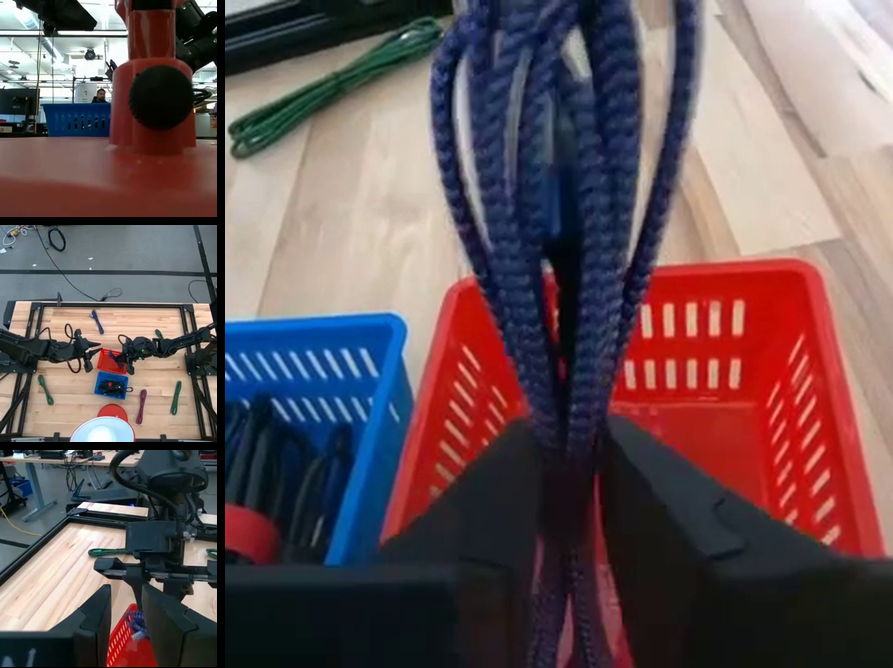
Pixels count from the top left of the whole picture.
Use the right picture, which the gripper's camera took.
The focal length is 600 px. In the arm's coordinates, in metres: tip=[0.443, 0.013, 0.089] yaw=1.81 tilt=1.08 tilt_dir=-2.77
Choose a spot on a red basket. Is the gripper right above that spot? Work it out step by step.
Red basket: at (741, 373)
Spot straight below the gripper: (570, 440)
Error right in the image ≈ 0.048 m
Error up in the image ≈ 0.066 m
Image right, in the arm's axes = (cos(yaw), sin(yaw)) = (cos(1.81), sin(1.81)) = (-0.237, 0.972)
Image up, in the arm's axes = (-sin(yaw), cos(yaw)) = (-0.972, -0.237)
Move = error right × image right + error up × image up = 0.048 × (-0.237, 0.972) + 0.066 × (-0.972, -0.237) = (-0.076, 0.031) m
Goal = tip + move = (0.443, 0.013) + (-0.076, 0.031) = (0.367, 0.044) m
Distance to move = √((-0.076)² + 0.031²) = 0.082 m
Lined up (within 0.02 m)? 0.082 ≥ 0.02, so no
